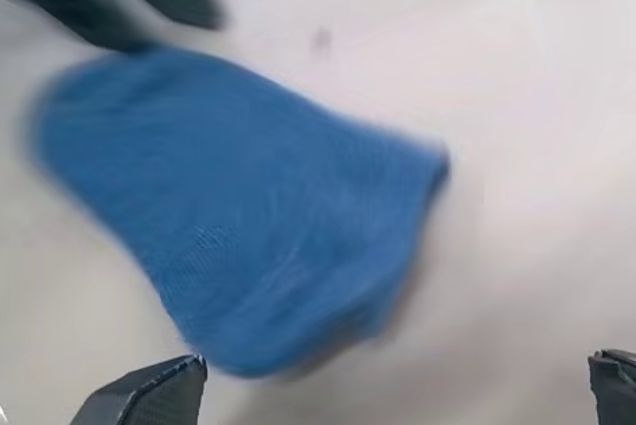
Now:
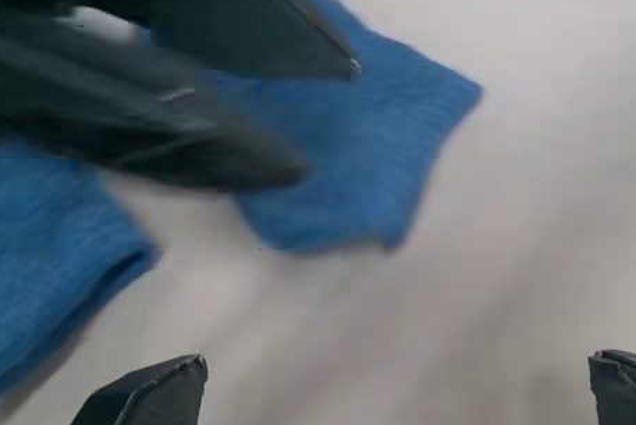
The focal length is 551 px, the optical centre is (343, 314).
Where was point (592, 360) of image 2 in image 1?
on the gripper
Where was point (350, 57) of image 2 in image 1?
moved
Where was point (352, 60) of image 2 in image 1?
moved
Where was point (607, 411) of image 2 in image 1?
on the gripper
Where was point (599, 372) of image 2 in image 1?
on the gripper
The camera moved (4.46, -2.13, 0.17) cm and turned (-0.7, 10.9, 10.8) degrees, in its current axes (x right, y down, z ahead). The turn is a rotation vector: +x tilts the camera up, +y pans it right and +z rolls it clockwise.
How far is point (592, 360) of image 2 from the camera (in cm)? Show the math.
In image 1: it moves with the camera, so can't triangulate
Depth ~ 10.0 cm
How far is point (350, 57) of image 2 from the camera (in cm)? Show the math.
In image 1: it moved, so can't triangulate
Depth ~ 12.6 cm
